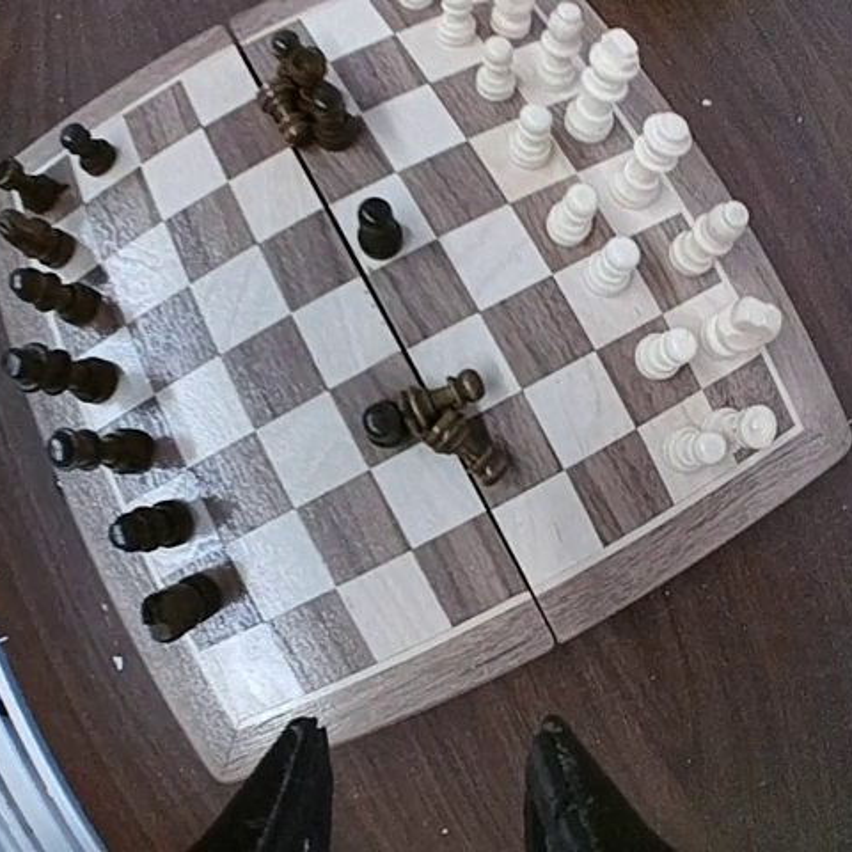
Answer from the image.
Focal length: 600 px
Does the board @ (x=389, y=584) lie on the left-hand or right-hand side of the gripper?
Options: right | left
left
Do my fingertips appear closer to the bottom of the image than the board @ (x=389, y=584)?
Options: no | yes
yes
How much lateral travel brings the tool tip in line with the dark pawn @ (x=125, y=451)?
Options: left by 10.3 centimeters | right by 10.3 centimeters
left by 10.3 centimeters
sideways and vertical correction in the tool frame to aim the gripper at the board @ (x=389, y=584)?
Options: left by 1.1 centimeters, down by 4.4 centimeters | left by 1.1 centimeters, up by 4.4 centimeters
left by 1.1 centimeters, down by 4.4 centimeters
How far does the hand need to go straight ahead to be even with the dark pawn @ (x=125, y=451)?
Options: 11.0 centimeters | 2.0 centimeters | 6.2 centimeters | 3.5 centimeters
11.0 centimeters
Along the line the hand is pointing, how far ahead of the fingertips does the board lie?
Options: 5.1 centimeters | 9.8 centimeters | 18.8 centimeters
9.8 centimeters
